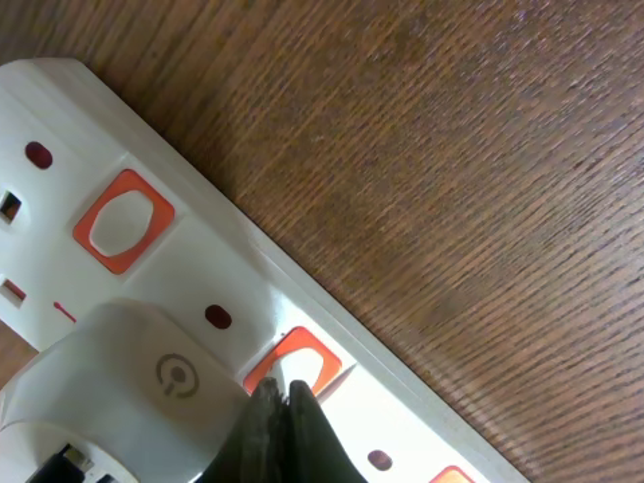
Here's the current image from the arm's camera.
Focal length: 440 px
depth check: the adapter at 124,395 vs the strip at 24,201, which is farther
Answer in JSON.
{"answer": "strip"}

